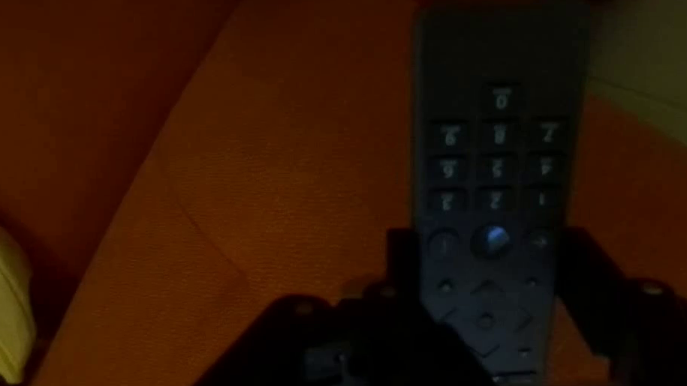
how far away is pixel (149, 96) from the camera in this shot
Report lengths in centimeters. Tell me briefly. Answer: Around 54.0cm.
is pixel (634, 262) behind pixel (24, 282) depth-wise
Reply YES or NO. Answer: NO
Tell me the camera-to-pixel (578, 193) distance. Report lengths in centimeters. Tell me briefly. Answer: 23.6cm.
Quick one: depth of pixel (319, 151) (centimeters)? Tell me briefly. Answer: Maybe 32.7cm.
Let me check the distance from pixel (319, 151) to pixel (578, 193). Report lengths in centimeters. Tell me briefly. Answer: 15.1cm or so.
